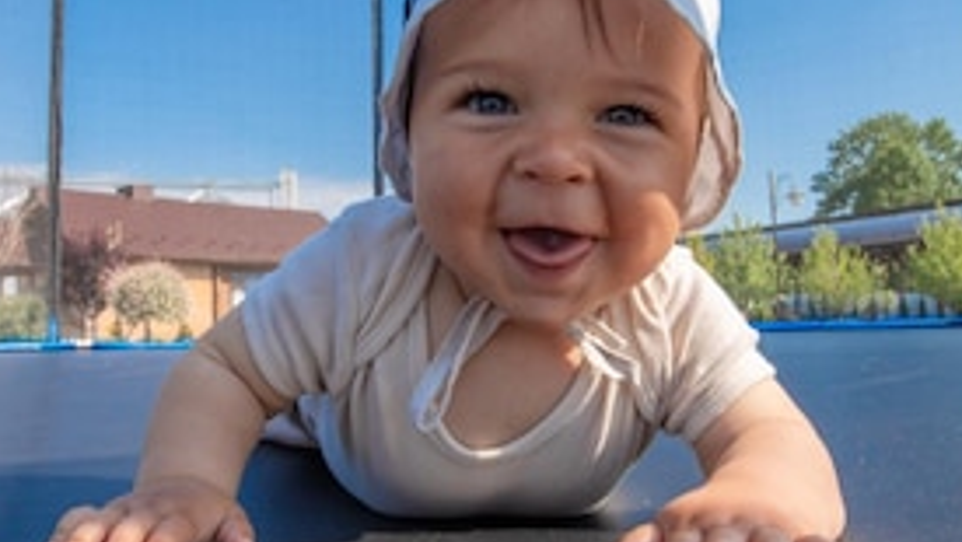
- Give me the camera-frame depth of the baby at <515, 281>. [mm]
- Its depth is about 596 millimeters.
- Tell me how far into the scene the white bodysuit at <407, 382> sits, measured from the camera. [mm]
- Roughly 627 millimeters.
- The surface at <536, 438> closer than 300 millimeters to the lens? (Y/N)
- N
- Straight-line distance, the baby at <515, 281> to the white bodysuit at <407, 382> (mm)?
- Approximately 79 millimeters.
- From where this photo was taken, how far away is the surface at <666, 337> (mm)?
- Looks like 638 millimeters.
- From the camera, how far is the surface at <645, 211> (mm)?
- Its depth is about 584 millimeters.
